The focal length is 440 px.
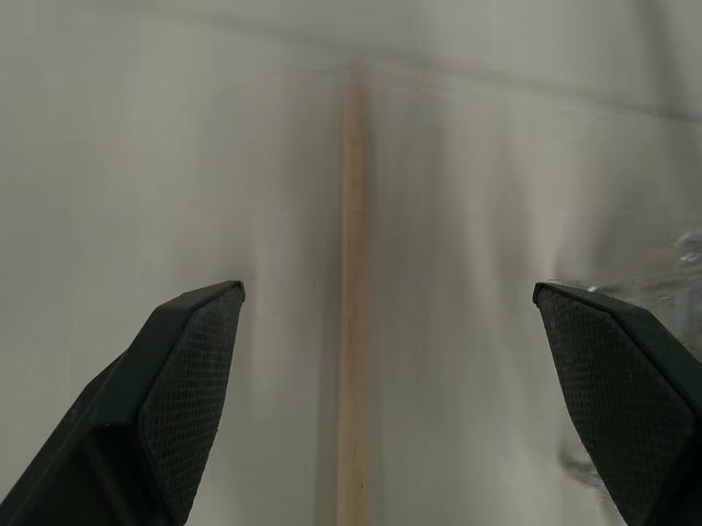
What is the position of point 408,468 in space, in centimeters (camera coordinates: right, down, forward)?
(1.6, 5.3, 11.3)

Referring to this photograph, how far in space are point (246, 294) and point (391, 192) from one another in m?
0.053

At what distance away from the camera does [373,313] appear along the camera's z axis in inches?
4.89

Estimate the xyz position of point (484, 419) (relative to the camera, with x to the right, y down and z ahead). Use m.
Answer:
(0.038, 0.043, 0.120)

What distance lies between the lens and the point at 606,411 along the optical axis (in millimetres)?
74

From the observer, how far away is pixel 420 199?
13.6 cm

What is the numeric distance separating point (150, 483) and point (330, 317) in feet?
0.214

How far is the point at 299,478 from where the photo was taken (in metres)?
0.106

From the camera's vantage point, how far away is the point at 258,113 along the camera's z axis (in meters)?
0.129

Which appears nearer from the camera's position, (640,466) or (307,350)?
(640,466)

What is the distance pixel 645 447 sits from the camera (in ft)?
0.210

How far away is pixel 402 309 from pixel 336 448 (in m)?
0.041

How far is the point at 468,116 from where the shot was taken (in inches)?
5.95

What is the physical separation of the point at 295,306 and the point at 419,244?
0.042m

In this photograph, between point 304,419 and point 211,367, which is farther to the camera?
point 304,419

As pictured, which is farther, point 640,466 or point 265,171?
point 265,171

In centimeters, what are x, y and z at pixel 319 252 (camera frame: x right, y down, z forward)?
(-0.8, -0.4, 12.2)

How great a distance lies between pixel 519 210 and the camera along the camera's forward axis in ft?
0.482

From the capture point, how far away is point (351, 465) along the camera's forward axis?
111 millimetres

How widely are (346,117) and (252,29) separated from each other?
4.1 centimetres

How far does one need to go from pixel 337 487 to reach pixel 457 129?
0.117 metres
